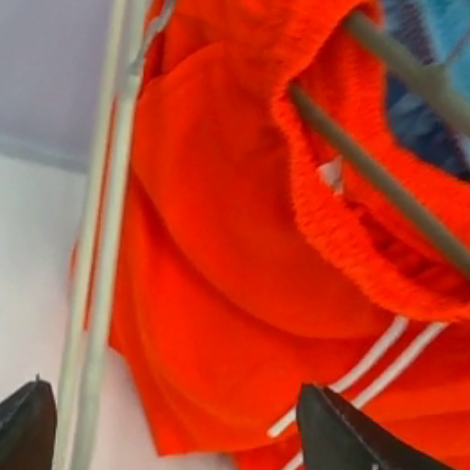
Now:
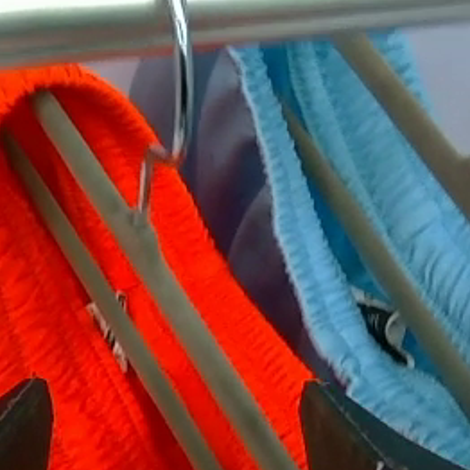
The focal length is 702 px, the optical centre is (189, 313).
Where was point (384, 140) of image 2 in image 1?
out of view
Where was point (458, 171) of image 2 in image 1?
out of view
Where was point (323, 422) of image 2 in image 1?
on the gripper
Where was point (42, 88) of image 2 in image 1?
[355, 5]
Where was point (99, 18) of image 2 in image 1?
out of view
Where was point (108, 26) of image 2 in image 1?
out of view
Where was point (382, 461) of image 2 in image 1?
on the gripper
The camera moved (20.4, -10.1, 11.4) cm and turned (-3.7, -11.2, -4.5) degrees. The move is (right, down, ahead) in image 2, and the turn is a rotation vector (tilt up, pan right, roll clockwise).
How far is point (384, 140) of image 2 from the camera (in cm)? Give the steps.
In image 1: out of view, so can't triangulate
Estimated depth ≈ 26.1 cm
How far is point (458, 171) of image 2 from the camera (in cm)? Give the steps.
In image 1: out of view, so can't triangulate
Estimated depth ≈ 21.0 cm
